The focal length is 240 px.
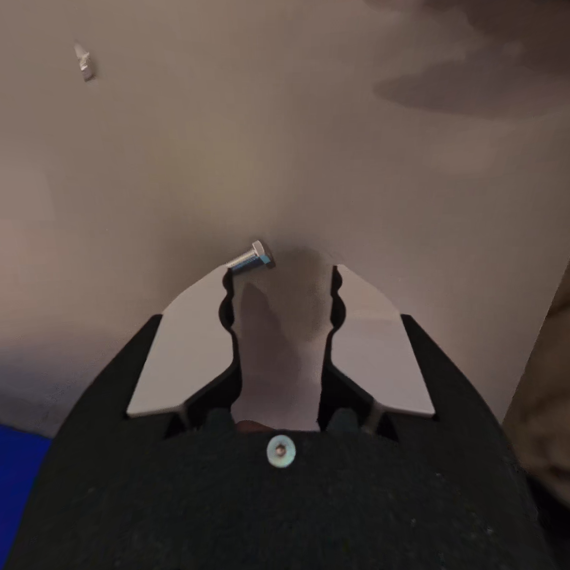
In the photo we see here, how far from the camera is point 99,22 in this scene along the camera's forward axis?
161 mm

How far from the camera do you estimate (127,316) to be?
0.176m

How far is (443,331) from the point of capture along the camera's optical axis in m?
0.175

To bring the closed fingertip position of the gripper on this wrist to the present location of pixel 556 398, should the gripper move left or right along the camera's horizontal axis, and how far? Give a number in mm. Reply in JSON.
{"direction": "right", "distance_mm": 244}

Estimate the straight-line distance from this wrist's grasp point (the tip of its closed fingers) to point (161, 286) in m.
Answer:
0.094

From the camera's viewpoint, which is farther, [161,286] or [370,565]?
[161,286]

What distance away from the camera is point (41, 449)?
0.170 metres

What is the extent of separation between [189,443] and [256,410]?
0.471 ft

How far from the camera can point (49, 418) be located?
0.181 meters

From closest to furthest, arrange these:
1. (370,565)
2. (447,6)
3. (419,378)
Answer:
(370,565) < (419,378) < (447,6)

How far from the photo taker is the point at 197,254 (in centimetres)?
17.2

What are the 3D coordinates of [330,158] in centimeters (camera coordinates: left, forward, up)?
(-3.2, 16.7, 8.9)

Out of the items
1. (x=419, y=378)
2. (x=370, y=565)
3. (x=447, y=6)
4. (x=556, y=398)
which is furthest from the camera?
(x=556, y=398)

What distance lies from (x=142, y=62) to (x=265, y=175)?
0.112 meters

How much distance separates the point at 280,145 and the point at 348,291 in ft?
0.401

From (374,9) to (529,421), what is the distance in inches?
14.75

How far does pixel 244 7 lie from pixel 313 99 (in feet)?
0.244

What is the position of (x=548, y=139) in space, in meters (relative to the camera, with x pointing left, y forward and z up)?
(-0.181, 0.164, 0.100)

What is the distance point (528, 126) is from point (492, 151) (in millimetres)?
28

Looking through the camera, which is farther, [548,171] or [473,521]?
[548,171]

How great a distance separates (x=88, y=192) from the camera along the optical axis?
169 millimetres

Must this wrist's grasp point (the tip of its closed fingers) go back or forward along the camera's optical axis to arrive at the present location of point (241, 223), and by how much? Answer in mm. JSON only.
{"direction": "forward", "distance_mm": 27}

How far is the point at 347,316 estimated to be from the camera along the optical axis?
3.52 inches

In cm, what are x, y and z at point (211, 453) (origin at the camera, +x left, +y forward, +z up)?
(1.5, 4.9, -3.4)

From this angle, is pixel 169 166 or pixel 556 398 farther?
pixel 556 398

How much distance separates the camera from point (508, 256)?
171 millimetres

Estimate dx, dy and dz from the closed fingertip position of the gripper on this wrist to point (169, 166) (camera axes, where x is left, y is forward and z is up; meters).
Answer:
(0.080, 0.024, 0.074)
